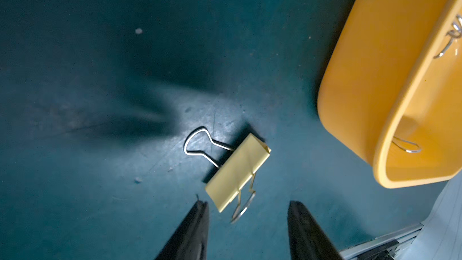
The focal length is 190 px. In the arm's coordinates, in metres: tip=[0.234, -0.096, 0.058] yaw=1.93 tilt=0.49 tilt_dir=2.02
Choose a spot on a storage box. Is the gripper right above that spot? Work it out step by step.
Storage box: pixel (359, 63)
Where the gripper would land: (216, 153)
Error right in the image ≈ 0.085 m
Error up in the image ≈ 0.058 m
Image right, in the arm's axes = (cos(yaw), sin(yaw)) = (cos(1.93), sin(1.93)) = (-0.352, 0.936)
Image up, in the arm's axes = (-sin(yaw), cos(yaw)) = (-0.936, -0.352)
Move = error right · image right + error up · image up = 0.085 · (-0.352, 0.936) + 0.058 · (-0.936, -0.352) = (-0.084, 0.059) m
Goal = tip + move = (0.234, -0.096) + (-0.084, 0.059) = (0.150, -0.037) m
Length of the move = √((-0.084)² + 0.059²) = 0.103 m
Lined up (within 0.02 m)? 0.103 ≥ 0.02, so no
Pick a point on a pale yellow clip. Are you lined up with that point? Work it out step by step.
Pale yellow clip: pixel (237, 171)
Where the gripper would land: (216, 153)
Error right in the image ≈ 0.011 m
Error up in the image ≈ -0.011 m
Image right, in the arm's axes = (cos(yaw), sin(yaw)) = (cos(1.93), sin(1.93)) = (-0.352, 0.936)
Image up, in the arm's axes = (-sin(yaw), cos(yaw)) = (-0.936, -0.352)
Move = error right · image right + error up · image up = 0.011 · (-0.352, 0.936) + (-0.011) · (-0.936, -0.352) = (0.006, 0.014) m
Goal = tip + move = (0.234, -0.096) + (0.006, 0.014) = (0.240, -0.082) m
Length of the move = √(0.006² + 0.014²) = 0.015 m
Lined up (within 0.02 m)? 0.015 < 0.02, so yes
